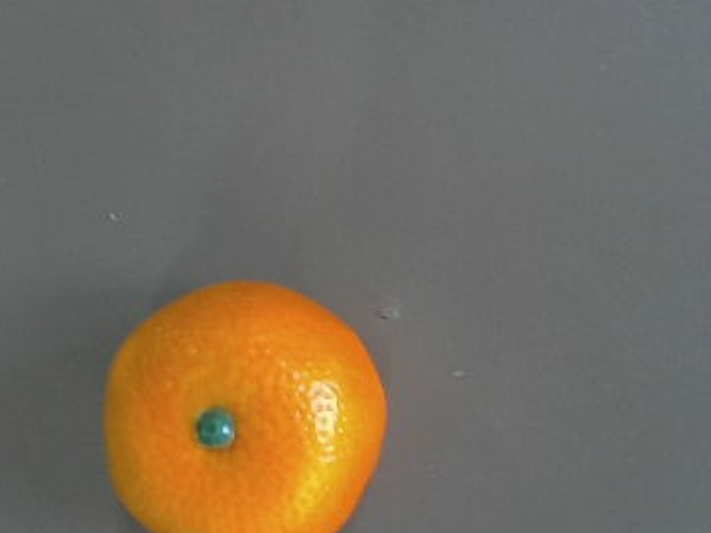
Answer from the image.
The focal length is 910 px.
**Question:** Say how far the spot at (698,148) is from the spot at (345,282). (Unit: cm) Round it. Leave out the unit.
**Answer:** 11

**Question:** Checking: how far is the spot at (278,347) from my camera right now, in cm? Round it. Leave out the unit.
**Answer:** 22

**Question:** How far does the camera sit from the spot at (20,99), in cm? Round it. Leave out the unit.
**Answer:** 29

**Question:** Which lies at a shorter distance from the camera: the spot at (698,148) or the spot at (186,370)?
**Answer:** spot at (186,370)

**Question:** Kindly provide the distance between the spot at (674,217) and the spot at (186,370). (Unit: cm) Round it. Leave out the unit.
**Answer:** 14

